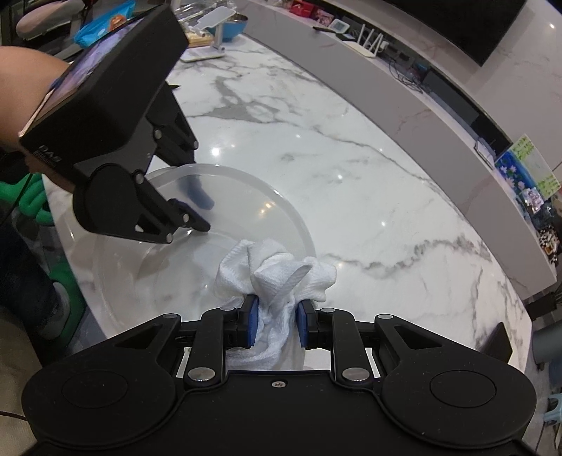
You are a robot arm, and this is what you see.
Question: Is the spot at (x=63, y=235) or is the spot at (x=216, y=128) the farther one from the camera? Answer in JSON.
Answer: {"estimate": "spot at (x=216, y=128)"}

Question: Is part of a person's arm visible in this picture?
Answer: Yes, at the left edge

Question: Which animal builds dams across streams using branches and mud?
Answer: The beaver

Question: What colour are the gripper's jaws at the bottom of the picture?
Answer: Black

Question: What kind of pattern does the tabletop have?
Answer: Marble-like veining

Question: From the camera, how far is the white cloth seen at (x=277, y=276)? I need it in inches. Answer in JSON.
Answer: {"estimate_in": 4.5}

